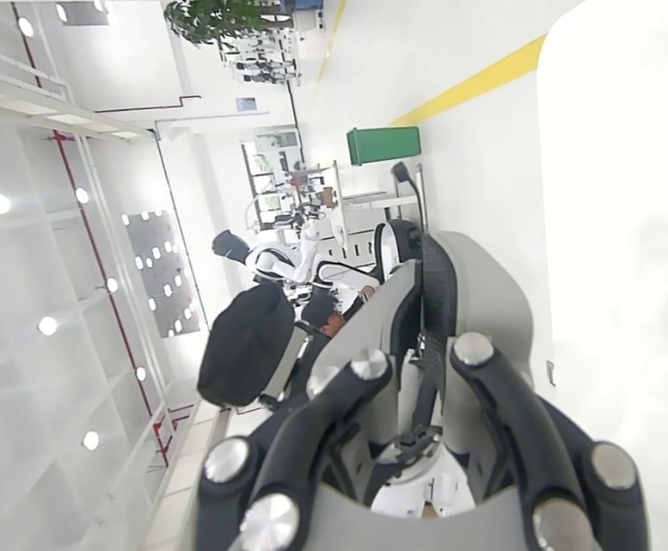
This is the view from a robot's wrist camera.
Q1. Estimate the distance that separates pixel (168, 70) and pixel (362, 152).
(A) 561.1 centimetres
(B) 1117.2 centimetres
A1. A

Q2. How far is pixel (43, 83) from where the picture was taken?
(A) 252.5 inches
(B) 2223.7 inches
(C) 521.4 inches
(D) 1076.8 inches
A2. A

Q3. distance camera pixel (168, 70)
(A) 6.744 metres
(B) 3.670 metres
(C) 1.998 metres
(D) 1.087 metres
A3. A

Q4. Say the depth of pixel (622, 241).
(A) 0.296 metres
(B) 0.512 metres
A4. A

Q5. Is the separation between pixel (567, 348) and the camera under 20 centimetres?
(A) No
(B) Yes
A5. A

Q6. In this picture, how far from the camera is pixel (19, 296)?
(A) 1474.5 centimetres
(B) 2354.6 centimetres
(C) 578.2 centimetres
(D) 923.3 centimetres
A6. C

